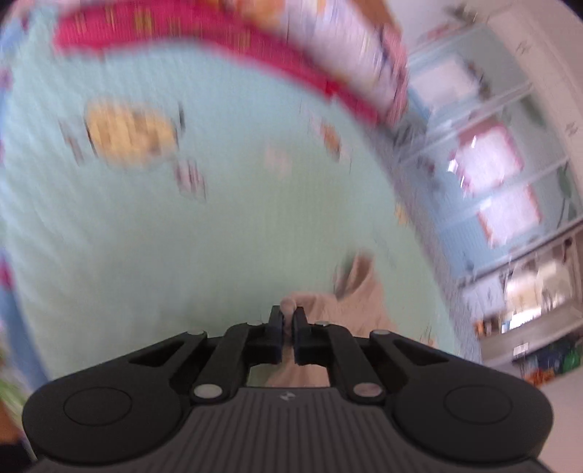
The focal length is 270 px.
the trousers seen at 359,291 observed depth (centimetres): 36.6
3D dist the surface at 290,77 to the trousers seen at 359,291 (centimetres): 51.6
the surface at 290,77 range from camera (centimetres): 55.9
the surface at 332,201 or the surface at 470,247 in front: surface at 332,201
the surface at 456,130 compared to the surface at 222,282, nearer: surface at 222,282
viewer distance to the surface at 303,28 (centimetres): 41.6
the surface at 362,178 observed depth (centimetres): 65.3
